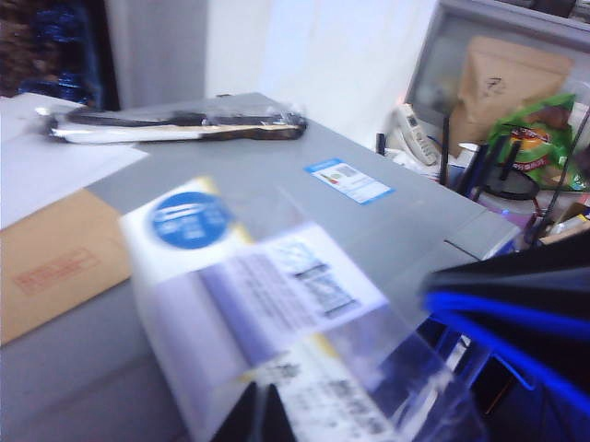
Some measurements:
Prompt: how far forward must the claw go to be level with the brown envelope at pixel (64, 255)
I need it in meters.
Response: About 0.115 meters

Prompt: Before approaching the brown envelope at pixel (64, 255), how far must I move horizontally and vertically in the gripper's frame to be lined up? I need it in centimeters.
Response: Left: 11.4 centimeters and down: 4.1 centimeters

